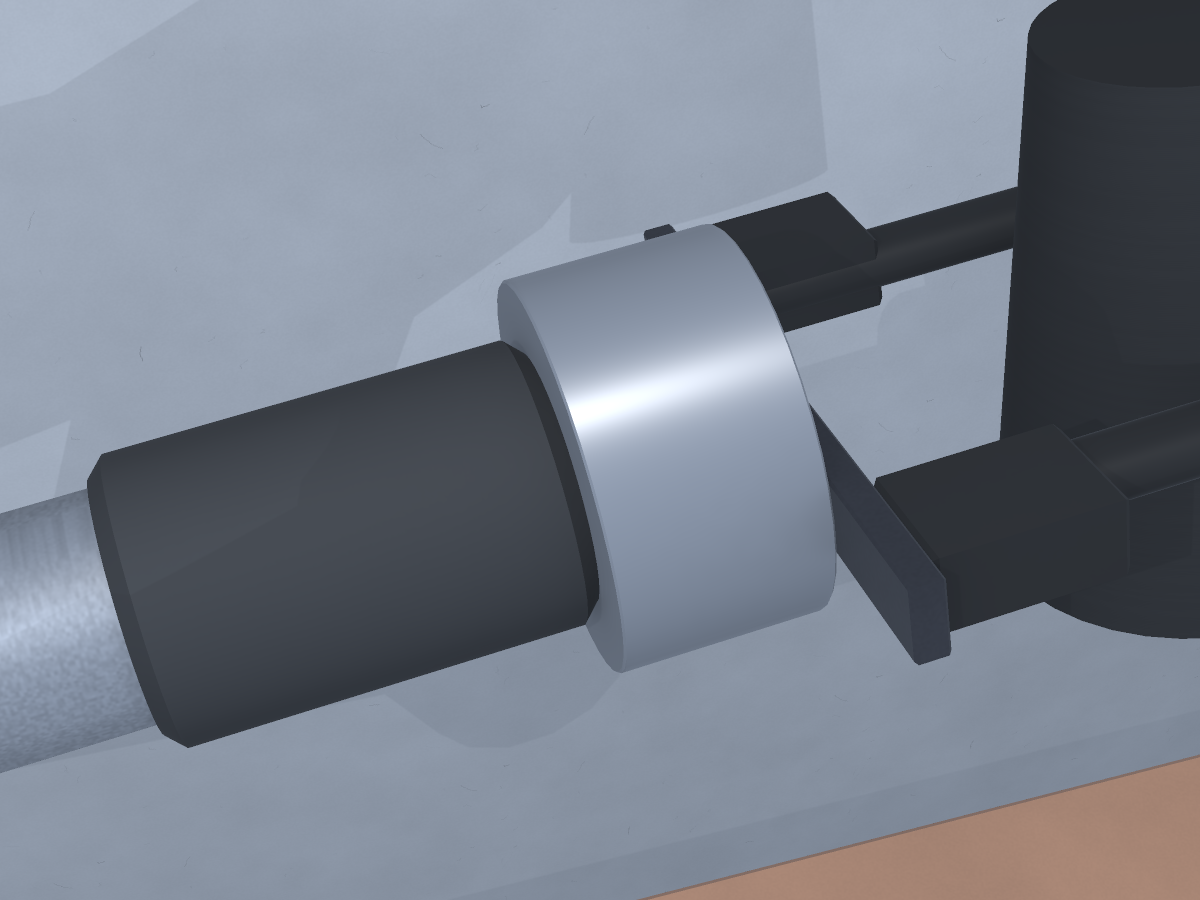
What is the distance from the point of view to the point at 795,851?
2.871 feet

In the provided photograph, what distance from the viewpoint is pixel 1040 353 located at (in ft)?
1.146

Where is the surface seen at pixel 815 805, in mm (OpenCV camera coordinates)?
(92, 152, 853)

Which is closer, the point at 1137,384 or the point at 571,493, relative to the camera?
the point at 571,493

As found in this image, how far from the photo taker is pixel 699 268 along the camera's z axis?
12.63 inches

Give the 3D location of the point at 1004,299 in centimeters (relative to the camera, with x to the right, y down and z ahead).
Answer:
(13.4, -5.0, 66.3)

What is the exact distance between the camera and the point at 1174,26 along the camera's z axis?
32.9cm

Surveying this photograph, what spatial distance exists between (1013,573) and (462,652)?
0.293 ft

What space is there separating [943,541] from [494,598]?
2.81 inches

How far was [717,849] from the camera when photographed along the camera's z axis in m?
0.854

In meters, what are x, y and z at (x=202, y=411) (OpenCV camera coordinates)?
(-0.118, -0.011, 0.593)

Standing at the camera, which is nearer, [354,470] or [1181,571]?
[354,470]

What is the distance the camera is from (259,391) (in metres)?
0.594

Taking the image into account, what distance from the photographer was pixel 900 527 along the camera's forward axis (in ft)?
0.985

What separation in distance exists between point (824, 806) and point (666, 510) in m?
0.573

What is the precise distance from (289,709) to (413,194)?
0.263 m

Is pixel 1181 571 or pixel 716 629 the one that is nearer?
pixel 716 629

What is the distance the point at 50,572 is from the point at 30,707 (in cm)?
2.1

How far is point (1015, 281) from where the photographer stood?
355mm

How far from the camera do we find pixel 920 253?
38.0cm

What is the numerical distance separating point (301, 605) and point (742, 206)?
319 mm
